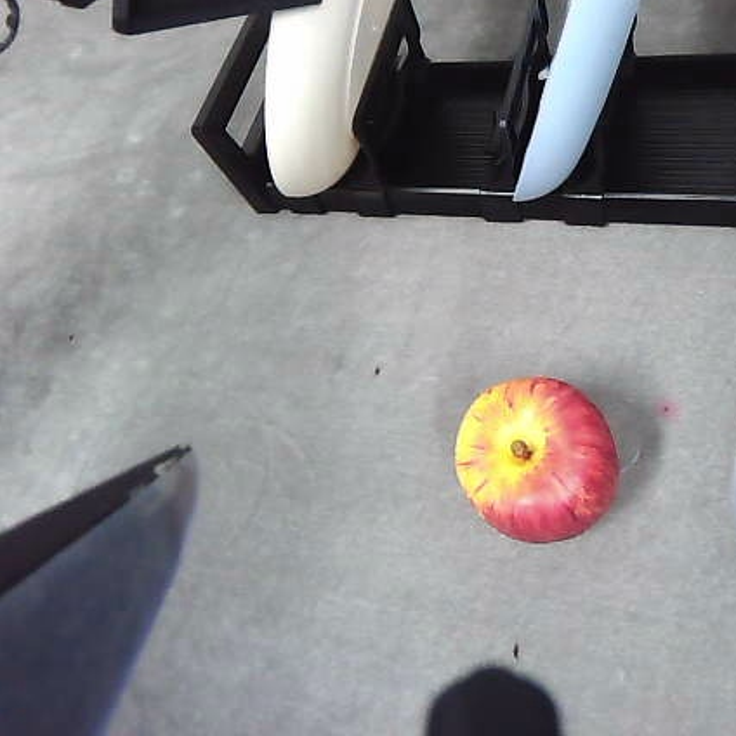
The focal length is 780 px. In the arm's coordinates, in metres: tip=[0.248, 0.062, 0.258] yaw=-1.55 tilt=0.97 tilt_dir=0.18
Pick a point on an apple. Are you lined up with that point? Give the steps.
Apple: pixel (537, 471)
Where the gripper would land if lowered vertically: (611, 688)
Offset right in the image ≈ -0.018 m
Offset up in the image ≈ 0.074 m
Image right, in the arm's axes = (cos(yaw), sin(yaw)) = (cos(-1.55), sin(-1.55)) = (0.021, -1.000)
Image up, in the arm's axes = (-sin(yaw), cos(yaw)) = (1.000, 0.021)
Move = offset right × image right + offset up × image up = -0.018 × (0.021, -1.000) + 0.074 × (1.000, 0.021) = (0.074, 0.020) m
Goal = tip + move = (0.248, 0.062) + (0.074, 0.020) = (0.322, 0.082) m
Length of the move = √(0.074² + 0.020²) = 0.077 m
Lined up (within 0.02 m)? 0.077 ≥ 0.02, so no
